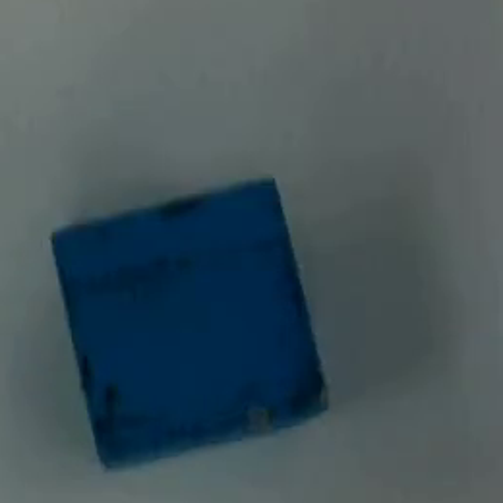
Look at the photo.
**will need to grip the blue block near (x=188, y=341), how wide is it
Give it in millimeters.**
about 50 mm

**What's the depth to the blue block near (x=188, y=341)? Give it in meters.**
about 0.250 m

